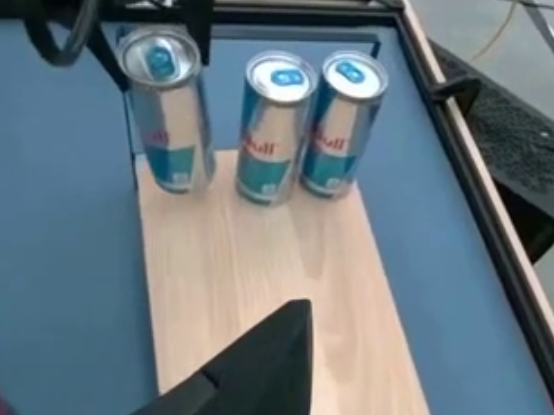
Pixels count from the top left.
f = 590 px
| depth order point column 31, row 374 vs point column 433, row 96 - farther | Point column 433, row 96 |
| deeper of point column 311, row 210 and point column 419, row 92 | Point column 419, row 92 |
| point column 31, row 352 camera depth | 0.493 m |
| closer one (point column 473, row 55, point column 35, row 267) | Point column 35, row 267 |
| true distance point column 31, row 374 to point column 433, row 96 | 0.505 m |
